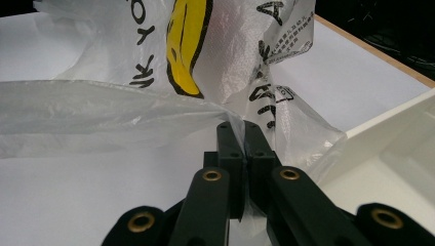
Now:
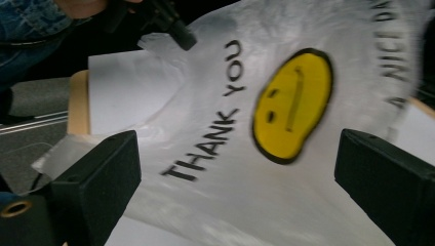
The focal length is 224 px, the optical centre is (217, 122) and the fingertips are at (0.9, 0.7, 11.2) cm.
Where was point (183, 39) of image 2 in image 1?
out of view
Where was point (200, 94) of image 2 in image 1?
[114, 49]
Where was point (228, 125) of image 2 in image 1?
[148, 76]
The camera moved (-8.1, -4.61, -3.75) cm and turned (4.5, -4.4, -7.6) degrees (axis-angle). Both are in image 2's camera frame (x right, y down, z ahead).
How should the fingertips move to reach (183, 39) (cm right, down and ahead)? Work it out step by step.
Same point in image 1: out of view, so can't triangulate
Depth ≈ 32.1 cm
Right of the camera = (x - centre x) * depth / focal length = (183 - 217) * 32.1 / 224 = -4.9 cm
Down from the camera = (y - centre y) * depth / focal length = (39 - 122) * 32.1 / 224 = -11.9 cm
From the fingertips = (right, down, depth) - fingertips = (-4.9, -11.9, 32.1) - (0.9, 0.7, 11.2) = (-5.8, -12.6, 20.9) cm
Is that point where the fingertips would close? no
